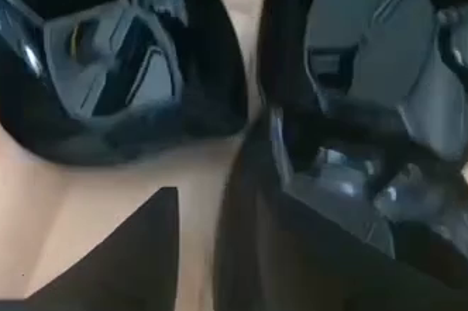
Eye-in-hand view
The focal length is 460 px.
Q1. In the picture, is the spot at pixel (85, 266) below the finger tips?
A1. Yes.

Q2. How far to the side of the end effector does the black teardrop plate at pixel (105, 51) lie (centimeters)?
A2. 3.4 cm left or so.

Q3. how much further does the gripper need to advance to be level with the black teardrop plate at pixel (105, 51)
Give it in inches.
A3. It's 1.9 in.

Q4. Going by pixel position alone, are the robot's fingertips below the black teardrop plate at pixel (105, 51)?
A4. Yes.

